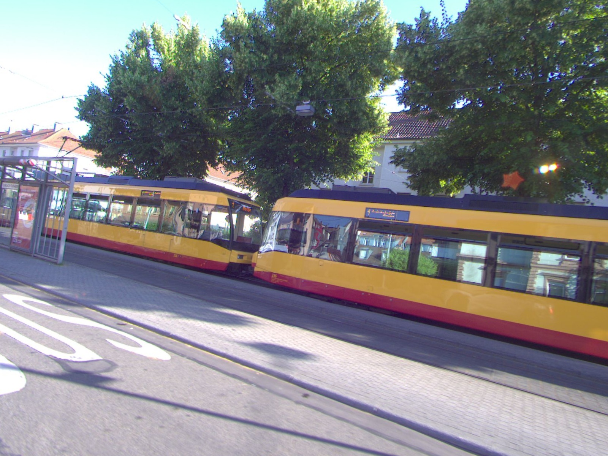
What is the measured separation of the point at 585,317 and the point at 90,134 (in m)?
26.5

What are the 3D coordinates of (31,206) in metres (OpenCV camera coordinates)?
(-7.73, -0.57, 10.68)

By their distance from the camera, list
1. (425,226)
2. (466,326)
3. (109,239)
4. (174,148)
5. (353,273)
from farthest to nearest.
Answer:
(174,148) > (109,239) > (353,273) > (425,226) > (466,326)

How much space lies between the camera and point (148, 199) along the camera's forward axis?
15.3 m

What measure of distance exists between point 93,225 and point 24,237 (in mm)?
6487

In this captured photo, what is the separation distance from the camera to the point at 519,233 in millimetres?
8545

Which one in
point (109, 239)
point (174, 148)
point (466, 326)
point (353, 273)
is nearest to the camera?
point (466, 326)

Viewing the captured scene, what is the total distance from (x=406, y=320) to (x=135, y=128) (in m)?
17.9

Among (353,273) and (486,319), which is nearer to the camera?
(486,319)

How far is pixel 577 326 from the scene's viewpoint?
7.74 metres

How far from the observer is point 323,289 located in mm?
10769

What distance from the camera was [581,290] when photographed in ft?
25.6

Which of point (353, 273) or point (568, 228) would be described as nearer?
point (568, 228)

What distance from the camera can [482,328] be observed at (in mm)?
8594

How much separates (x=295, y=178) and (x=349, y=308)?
9.65 metres

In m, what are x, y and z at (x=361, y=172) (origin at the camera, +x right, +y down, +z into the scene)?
(3.05, -2.84, 20.05)

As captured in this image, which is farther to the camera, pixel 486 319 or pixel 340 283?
pixel 340 283

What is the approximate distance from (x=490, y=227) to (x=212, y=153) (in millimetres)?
19119

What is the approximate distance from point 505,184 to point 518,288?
202 inches

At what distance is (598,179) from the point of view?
42.2 ft

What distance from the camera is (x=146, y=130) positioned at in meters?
22.6

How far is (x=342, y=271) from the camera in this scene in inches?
416

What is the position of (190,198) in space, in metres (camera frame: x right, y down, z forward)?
(-4.26, -1.04, 14.10)
